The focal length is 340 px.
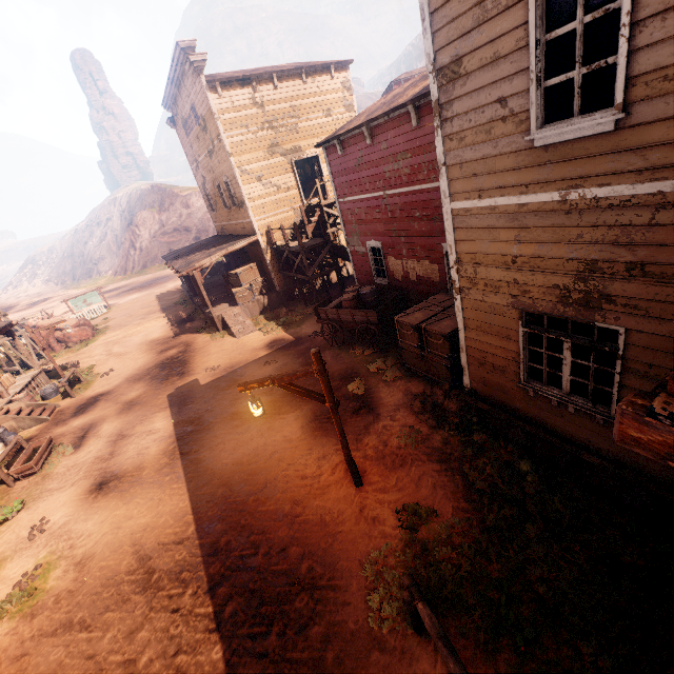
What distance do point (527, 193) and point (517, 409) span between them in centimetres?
392

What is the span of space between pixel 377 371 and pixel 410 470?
4162 mm

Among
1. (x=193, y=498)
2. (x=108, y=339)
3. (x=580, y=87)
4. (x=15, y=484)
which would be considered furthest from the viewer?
(x=108, y=339)

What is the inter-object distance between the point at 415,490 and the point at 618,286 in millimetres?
4960

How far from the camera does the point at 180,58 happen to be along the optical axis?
15.9 meters

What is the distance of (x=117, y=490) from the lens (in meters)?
9.22

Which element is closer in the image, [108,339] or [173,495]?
[173,495]

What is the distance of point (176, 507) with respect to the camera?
8109 mm

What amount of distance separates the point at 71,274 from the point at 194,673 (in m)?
81.3

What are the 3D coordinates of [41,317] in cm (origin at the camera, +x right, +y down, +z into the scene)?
(-2608, -172, 2975)

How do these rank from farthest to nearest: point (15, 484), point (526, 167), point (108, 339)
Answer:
point (108, 339), point (15, 484), point (526, 167)

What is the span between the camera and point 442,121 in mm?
5172

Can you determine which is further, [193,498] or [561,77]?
[193,498]

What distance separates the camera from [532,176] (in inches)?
174

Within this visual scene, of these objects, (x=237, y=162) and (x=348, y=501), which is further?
(x=237, y=162)

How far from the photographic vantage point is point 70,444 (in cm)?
1184

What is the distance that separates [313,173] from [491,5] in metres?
23.9

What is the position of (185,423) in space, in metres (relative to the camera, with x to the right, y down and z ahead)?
(-5.06, 2.91, 11.29)

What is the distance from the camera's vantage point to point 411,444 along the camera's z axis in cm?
791

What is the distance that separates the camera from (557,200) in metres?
4.30

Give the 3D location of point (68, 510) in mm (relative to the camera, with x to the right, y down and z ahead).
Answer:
(-7158, 4627, 9000)

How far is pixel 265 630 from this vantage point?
533 centimetres

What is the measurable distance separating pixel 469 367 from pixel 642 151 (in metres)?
4.44
